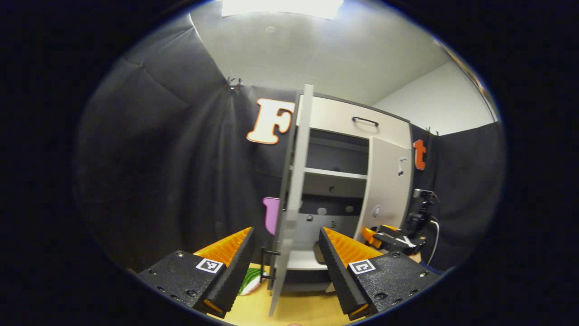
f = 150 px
Operator: is the spot at pixel x=317, y=265 nearer to camera compared to the spot at pixel x=264, y=143
Write 1 for yes and 0 for no.
Robot: 1
Operator: is the shoe cabinet at x=344, y=120 nearer to camera compared to the spot at pixel x=337, y=204
Write 1 for yes and 0 for no.
Robot: 1
Operator: is the spot at pixel x=331, y=126 nearer to camera compared to the spot at pixel x=269, y=88
Write 1 for yes and 0 for no.
Robot: 1
Operator: is the spot at pixel x=177, y=175 nearer to camera compared to the spot at pixel x=357, y=152
Write 1 for yes and 0 for no.
Robot: 1
Operator: how far apart the shoe cabinet at x=344, y=120 and the spot at pixel x=177, y=175
A rough figure will do. Use a full sentence.
Robot: Between the shoe cabinet at x=344, y=120 and the spot at pixel x=177, y=175, the distance is 25 inches.
